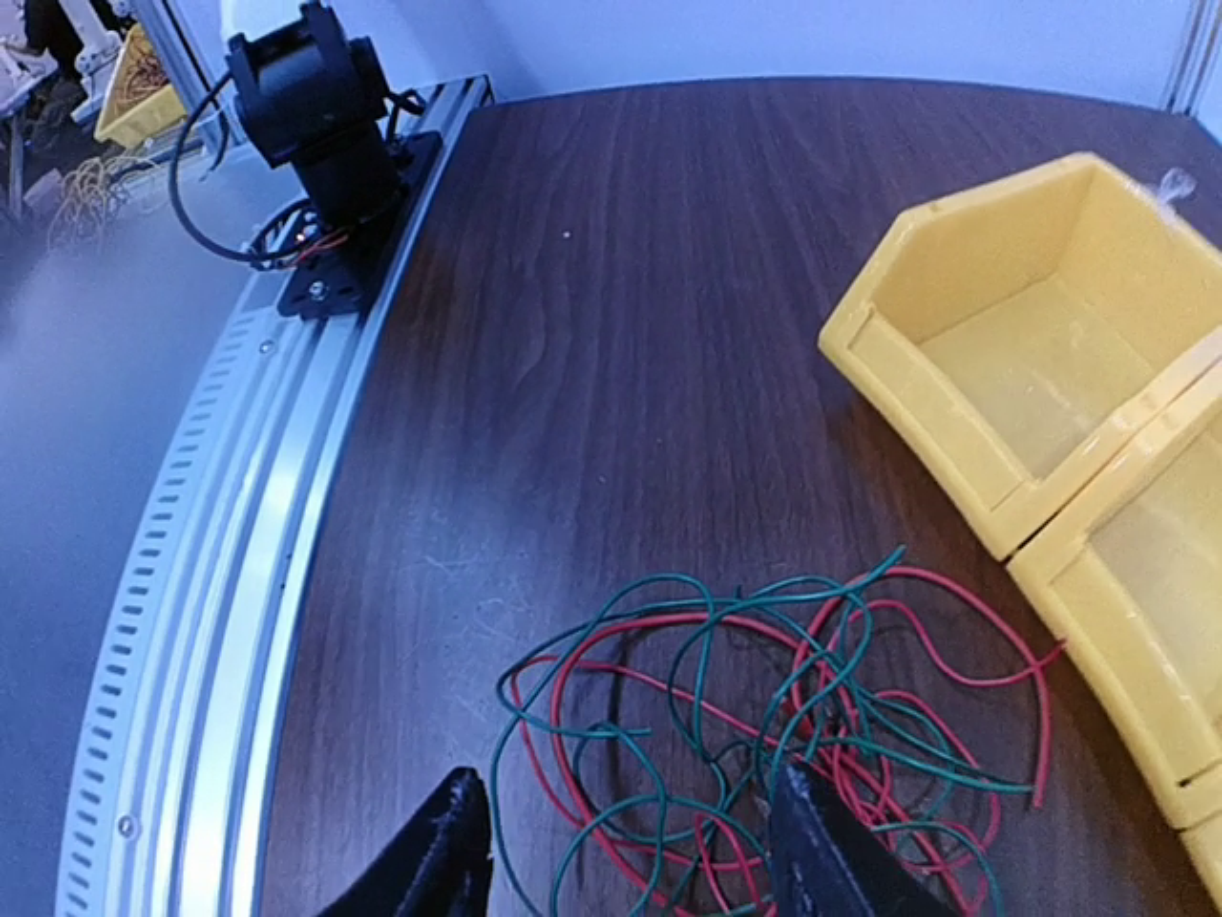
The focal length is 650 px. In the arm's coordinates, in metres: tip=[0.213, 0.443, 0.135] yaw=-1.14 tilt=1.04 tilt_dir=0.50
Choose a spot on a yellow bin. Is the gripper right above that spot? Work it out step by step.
Yellow bin: at (1033, 310)
Where the gripper would land: (675, 832)
Offset right in the image ≈ 0.203 m
Offset up in the image ≈ 0.217 m
Image right, in the arm's axes = (cos(yaw), sin(yaw)) = (cos(-1.14), sin(-1.14)) = (0.418, -0.909)
Image up, in the arm's axes = (-sin(yaw), cos(yaw)) = (0.909, 0.418)
Move = offset right × image right + offset up × image up = 0.203 × (0.418, -0.909) + 0.217 × (0.909, 0.418) = (0.282, -0.094) m
New position = tip + move = (0.213, 0.443) + (0.282, -0.094) = (0.495, 0.349) m
Length of the move = √(0.282² + (-0.094)²) = 0.297 m
Lined up (within 0.02 m)? 0.297 ≥ 0.02, so no
